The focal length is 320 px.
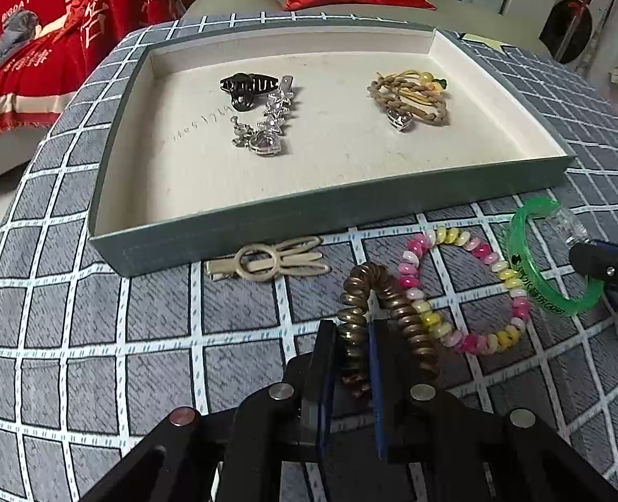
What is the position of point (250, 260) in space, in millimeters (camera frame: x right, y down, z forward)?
(-27, 4, 149)

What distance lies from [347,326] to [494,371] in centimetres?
7.4

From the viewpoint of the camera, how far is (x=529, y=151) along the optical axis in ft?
0.658

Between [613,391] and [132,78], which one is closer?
[613,391]

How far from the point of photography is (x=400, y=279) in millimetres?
145

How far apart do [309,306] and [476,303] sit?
0.080 m

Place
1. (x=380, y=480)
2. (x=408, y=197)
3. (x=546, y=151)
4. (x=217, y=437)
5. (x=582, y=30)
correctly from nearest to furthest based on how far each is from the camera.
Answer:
(x=217, y=437), (x=380, y=480), (x=408, y=197), (x=546, y=151), (x=582, y=30)

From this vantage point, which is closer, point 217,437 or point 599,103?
point 217,437

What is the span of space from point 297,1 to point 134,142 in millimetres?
732

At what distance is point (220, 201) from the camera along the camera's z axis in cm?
16.4

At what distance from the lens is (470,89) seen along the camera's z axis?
0.245 m

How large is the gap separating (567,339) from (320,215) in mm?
148

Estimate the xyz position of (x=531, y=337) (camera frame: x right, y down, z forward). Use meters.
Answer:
(0.110, 0.045, 0.129)

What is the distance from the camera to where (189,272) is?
146 mm

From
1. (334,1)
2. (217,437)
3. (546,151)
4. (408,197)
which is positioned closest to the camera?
(217,437)

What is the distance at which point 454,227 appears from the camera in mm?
164

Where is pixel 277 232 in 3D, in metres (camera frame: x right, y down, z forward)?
(-0.014, -0.008, 0.145)

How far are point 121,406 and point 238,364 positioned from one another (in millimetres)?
60

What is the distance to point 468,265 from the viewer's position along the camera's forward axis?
0.150 metres

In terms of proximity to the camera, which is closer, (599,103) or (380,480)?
(380,480)

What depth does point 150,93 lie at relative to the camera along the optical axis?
0.222m

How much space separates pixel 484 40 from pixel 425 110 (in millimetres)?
308

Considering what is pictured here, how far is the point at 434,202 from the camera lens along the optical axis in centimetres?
15.9
